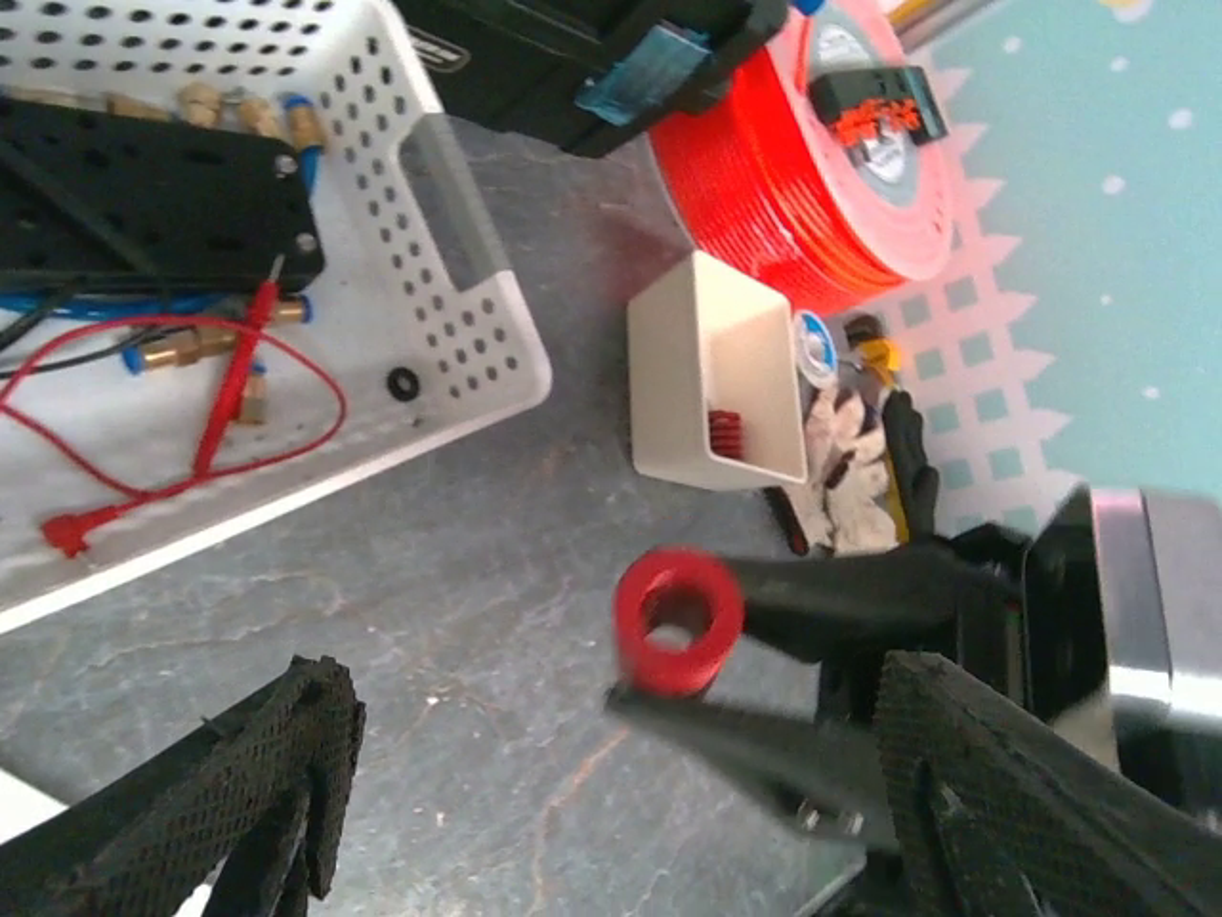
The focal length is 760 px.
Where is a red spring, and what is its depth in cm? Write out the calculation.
Location: (676, 587)
Endpoints: (679, 549), (679, 696)
Span in the image = 696 - 549 = 147 px
Physical span ≈ 3.4 cm
Distance = focal length · physical span / span in the image = 760 · 3.4 / 147 = 17.6 cm
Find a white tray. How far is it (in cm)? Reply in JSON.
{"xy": [392, 306], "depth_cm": 40.7}
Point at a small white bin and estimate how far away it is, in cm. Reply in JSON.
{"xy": [728, 310], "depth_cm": 56.4}
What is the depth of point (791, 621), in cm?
21.0
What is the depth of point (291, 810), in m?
0.088
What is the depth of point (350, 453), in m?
0.375
